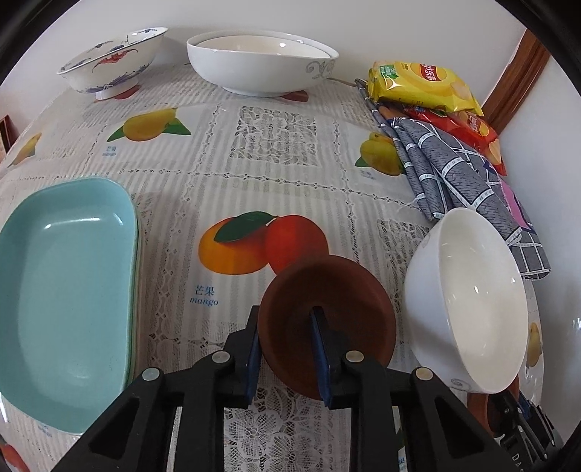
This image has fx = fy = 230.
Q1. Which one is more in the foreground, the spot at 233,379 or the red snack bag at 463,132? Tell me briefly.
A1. The spot at 233,379, I think.

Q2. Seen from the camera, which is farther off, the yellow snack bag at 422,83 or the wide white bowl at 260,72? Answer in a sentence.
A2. The yellow snack bag is the farther one.

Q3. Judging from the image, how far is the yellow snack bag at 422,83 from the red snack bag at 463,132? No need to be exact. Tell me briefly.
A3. Straight line: 10cm.

